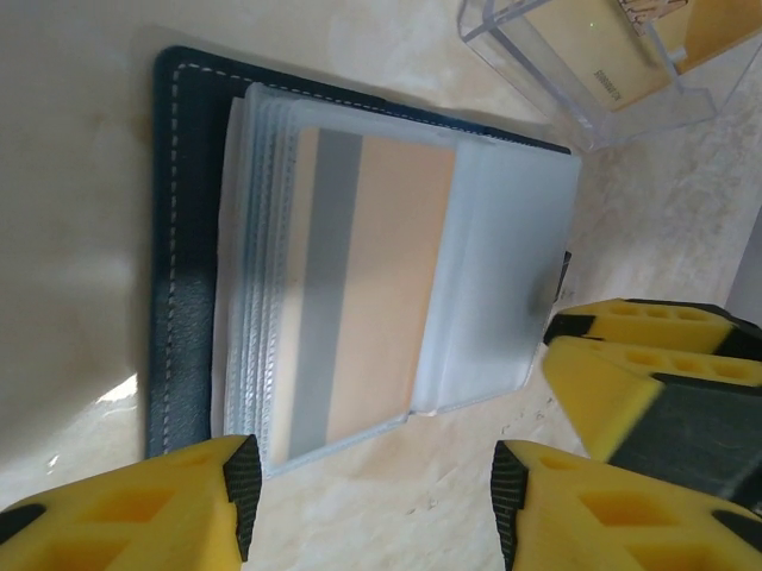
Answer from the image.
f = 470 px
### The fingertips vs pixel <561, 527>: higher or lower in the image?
higher

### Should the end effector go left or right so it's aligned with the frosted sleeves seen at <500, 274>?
right

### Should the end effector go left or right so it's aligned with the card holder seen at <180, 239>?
left

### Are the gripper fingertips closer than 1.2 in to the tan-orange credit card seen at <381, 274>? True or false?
false

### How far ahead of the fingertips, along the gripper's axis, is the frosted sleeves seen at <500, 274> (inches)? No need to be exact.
around 3 in

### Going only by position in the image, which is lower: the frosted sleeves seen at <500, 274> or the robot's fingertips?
the robot's fingertips

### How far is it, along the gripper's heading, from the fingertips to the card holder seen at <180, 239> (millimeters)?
around 22 mm

